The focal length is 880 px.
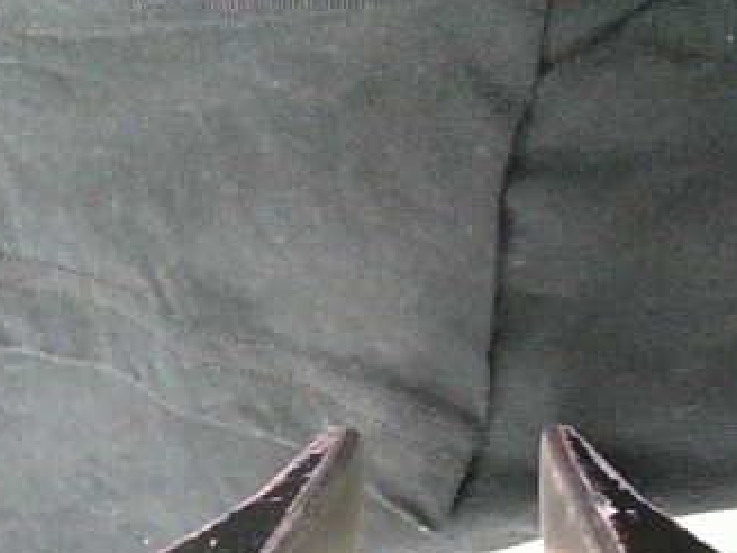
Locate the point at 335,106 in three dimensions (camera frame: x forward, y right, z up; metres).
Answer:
(0.142, -0.005, 0.027)

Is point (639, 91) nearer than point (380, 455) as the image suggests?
Yes

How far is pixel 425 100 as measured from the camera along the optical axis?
0.433 feet

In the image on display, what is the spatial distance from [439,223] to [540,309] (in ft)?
0.068

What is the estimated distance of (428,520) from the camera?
0.533 ft

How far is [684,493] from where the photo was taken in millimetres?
130

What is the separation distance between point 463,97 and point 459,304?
0.112 ft

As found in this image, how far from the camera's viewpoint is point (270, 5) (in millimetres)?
105

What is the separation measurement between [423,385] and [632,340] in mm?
41

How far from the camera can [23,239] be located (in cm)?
19.7

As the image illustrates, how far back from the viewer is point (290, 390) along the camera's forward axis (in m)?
0.173

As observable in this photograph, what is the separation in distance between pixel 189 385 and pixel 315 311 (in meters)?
0.042

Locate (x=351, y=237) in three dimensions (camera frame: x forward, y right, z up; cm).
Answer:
(15.0, -0.2, 0.6)

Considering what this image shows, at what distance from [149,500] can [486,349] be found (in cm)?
11.1

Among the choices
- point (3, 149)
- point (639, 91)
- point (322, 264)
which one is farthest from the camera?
point (3, 149)

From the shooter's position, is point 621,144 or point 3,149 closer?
point 621,144

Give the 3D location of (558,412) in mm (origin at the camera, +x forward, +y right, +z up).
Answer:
(140, 31, -22)

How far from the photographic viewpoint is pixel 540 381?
5.53 inches

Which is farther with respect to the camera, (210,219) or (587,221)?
(210,219)

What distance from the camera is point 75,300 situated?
7.83 inches

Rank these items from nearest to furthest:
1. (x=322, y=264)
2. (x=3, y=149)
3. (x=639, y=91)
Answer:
(x=639, y=91) < (x=322, y=264) < (x=3, y=149)

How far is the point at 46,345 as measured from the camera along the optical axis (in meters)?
0.204
